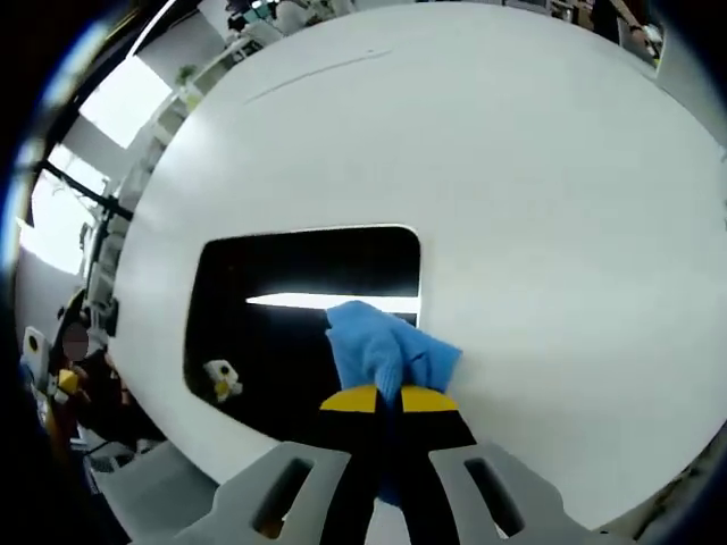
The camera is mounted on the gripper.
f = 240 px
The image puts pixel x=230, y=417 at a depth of 6 in.
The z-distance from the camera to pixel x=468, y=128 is 7 in.
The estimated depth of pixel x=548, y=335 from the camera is 5 in.
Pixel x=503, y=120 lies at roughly 6 in from the camera.
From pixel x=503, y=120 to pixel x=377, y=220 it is 6 in.
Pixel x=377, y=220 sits 6 in from the camera.
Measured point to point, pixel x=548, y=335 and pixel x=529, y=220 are 3 in apart.
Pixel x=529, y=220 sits 5 in from the camera.
